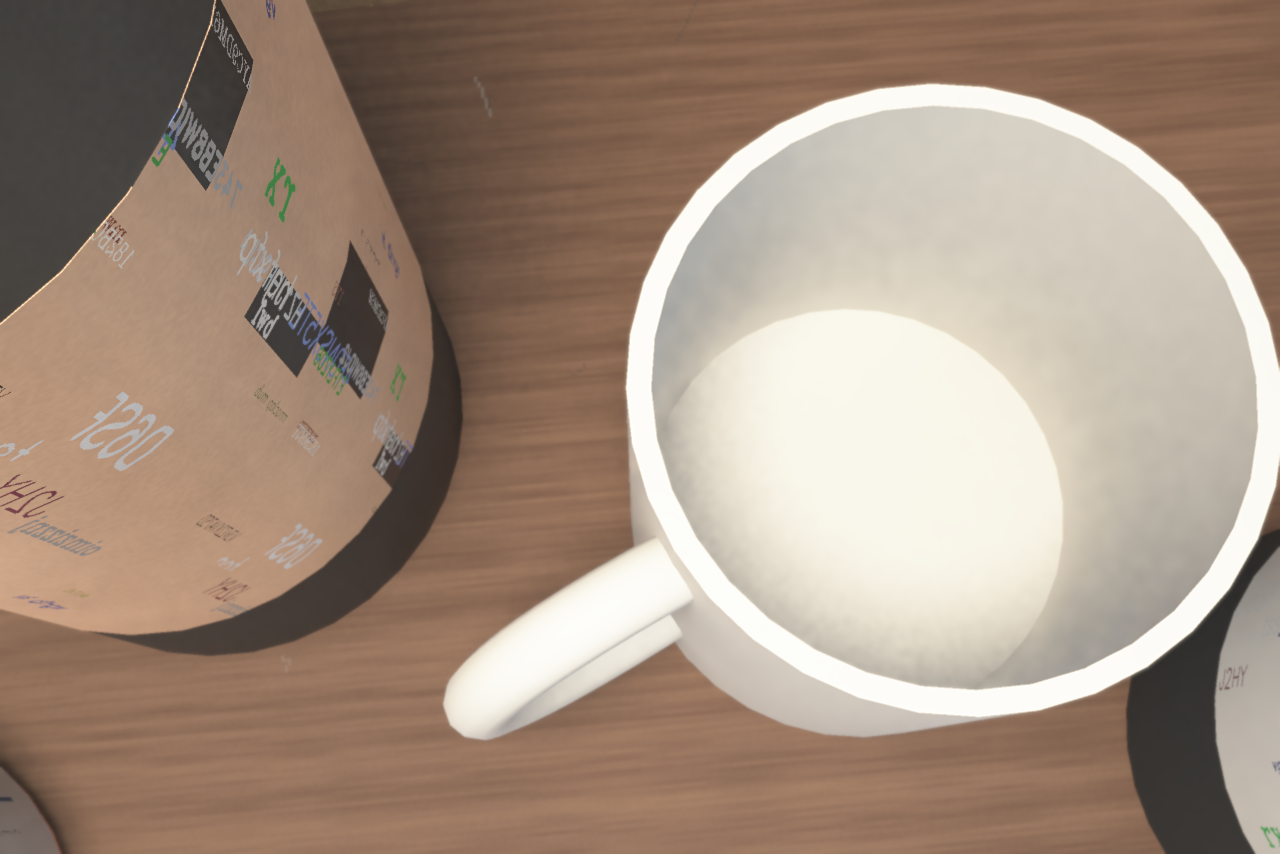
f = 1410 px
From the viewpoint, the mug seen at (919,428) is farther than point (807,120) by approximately 75 mm.
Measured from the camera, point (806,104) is 278 mm away.
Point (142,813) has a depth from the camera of 245 mm.
